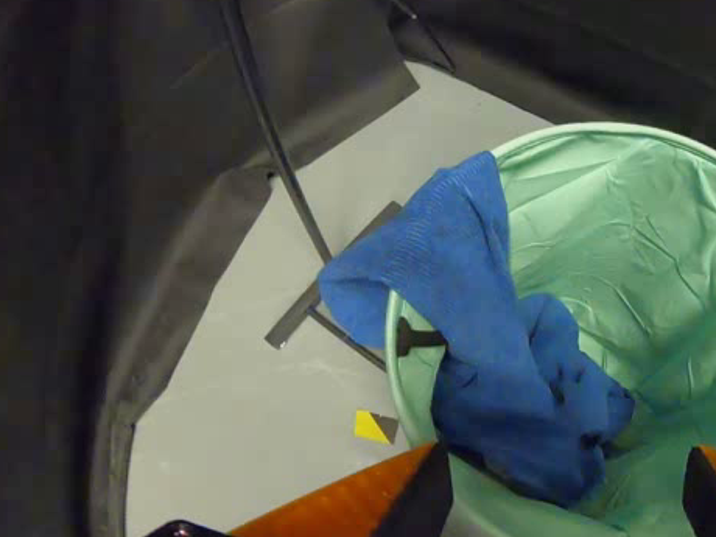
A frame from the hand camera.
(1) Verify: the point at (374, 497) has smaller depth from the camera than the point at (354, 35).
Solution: Yes.
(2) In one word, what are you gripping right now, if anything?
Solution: Nothing
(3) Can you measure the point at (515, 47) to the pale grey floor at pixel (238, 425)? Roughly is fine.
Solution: 808 millimeters.
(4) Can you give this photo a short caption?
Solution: Clothing hanging over a hamper's edge
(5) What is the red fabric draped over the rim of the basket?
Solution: The fabric there is blue, not red.
